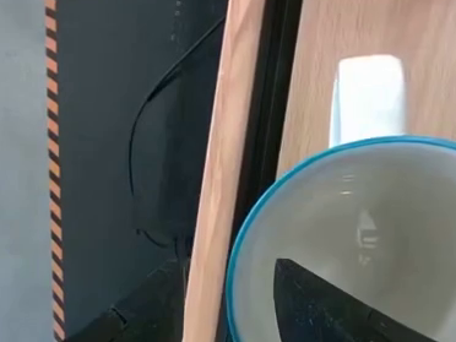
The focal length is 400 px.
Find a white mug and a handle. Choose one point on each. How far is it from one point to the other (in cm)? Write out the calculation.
White mug: at (410, 218), depth ~ 11.9 cm
Handle: at (369, 86), depth ~ 10.8 cm
Difference in the image plane ~ 4.0 cm
Depth difference = 11.9 - 10.8 = 1.1 cm
Total distance = sqrt(difference in the image plane**2 + depth difference**2) = sqrt(4.0**2 + 1.1**2) = 4.1 cm
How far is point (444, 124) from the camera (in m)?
0.186
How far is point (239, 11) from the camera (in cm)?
24.6
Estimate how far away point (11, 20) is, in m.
1.244
